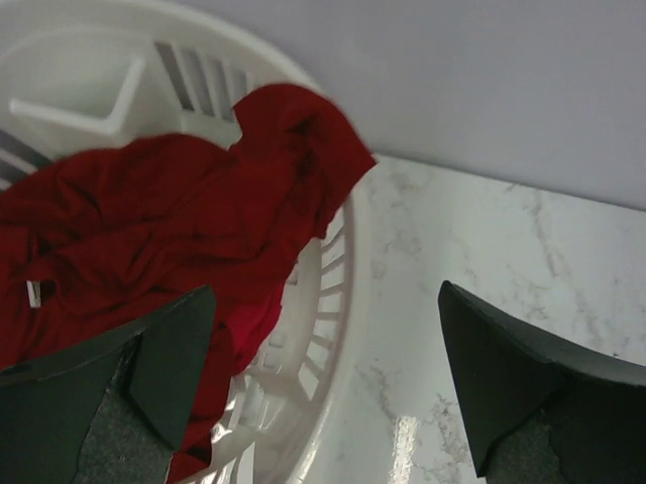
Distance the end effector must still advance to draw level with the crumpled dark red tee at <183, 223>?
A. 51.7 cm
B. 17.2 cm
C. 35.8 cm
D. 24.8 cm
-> B
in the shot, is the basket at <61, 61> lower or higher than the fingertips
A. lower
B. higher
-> B
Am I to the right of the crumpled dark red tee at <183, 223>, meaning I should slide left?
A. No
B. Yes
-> B
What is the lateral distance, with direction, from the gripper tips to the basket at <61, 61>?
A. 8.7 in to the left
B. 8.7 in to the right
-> A
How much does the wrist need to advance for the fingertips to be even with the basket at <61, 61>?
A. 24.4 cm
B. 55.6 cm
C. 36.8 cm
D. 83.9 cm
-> A
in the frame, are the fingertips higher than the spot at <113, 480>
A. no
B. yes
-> B
